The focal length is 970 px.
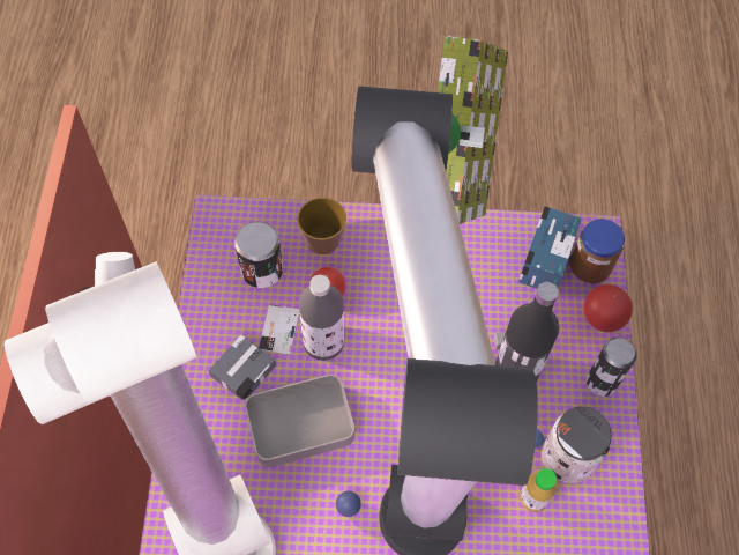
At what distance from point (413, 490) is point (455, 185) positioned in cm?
49.3

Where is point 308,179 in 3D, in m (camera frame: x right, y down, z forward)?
(-0.179, -0.289, 2.864)

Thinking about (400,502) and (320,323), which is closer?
(400,502)

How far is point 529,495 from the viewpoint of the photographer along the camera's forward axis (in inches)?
57.72

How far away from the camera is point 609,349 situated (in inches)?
59.18

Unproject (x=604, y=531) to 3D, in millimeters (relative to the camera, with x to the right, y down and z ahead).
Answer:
(369, 398, 1505)

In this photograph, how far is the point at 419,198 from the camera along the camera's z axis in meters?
1.010

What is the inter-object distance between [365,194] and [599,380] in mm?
1400

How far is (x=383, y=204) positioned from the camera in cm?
105.2

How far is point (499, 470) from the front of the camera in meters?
0.812

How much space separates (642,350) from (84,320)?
200.1 centimetres

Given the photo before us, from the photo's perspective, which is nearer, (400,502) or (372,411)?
(400,502)

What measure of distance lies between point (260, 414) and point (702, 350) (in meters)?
1.508

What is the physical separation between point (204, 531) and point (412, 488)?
0.290 m

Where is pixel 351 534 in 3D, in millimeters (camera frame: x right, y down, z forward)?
(-28, 399, 1499)

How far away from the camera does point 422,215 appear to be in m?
0.991

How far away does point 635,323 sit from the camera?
266.0cm

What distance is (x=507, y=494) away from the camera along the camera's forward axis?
1.531 meters

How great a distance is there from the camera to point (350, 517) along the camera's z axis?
1511 mm

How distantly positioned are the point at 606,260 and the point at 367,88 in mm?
667
